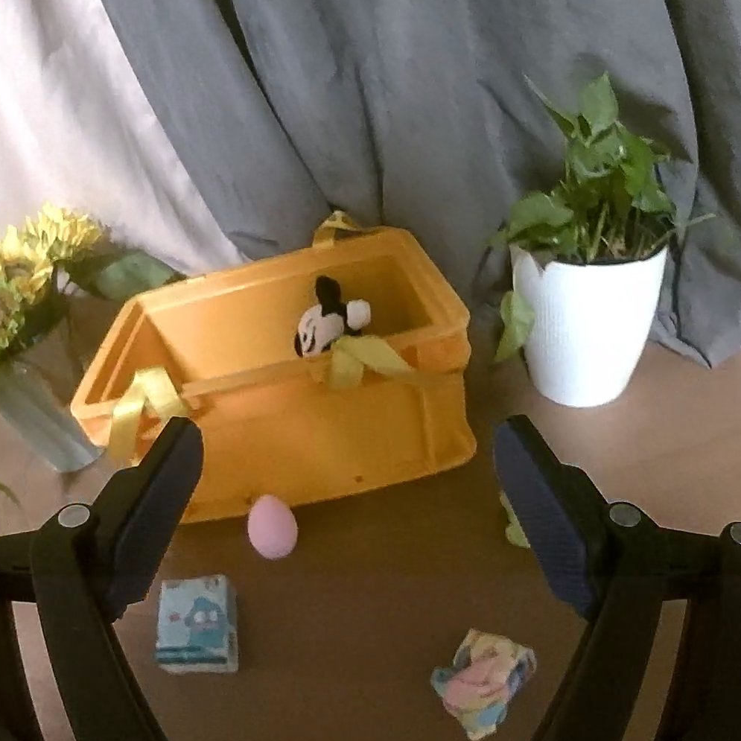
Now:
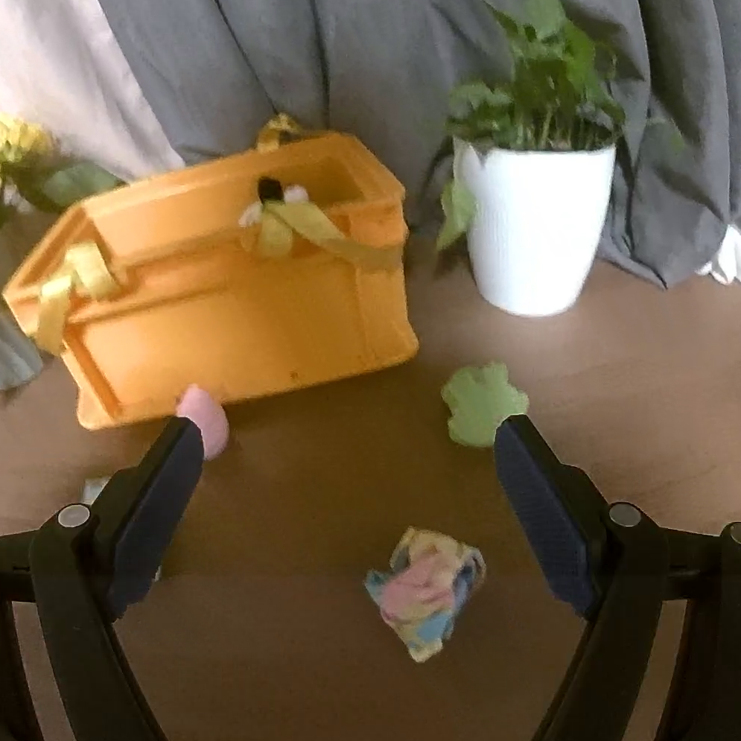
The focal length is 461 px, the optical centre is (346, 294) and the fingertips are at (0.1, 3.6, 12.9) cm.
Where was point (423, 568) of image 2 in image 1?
[483, 668]
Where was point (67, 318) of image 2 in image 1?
[138, 435]
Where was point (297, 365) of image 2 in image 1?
[361, 470]
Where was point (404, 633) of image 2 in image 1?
[464, 720]
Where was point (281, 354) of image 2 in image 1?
[346, 463]
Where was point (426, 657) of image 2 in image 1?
[480, 737]
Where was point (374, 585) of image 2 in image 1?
[439, 681]
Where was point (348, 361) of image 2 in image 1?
[410, 467]
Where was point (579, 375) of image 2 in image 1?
[630, 466]
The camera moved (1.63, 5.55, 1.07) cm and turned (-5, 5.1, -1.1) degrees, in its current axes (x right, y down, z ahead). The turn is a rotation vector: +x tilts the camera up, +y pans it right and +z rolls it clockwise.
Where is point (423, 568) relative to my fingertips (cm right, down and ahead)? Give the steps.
Match in image 1: (483, 668)
Lens distortion: too large to triangulate
Depth by eye ~ 18.9 cm
Right of the camera ~ 3.6 cm
Down from the camera ~ 13.0 cm
From the fingertips = (right, down, depth) - fingertips = (3.6, 13.0, 18.9) - (0.1, 3.6, 12.9) = (3.5, 9.4, 6.0) cm
Would closing now pinch that exact spot? no
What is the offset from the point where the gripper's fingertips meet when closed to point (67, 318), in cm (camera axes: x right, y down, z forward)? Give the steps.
Match in image 1: (138, 435)
Lens distortion: too large to triangulate
Depth by eye ~ 27.1 cm
Right of the camera ~ -19.0 cm
Down from the camera ~ 1.6 cm
From the fingertips = (right, down, depth) - fingertips = (-19.0, 1.6, 27.1) - (0.1, 3.6, 12.9) = (-19.1, -2.0, 14.2) cm
Would closing now pinch that exact spot? no
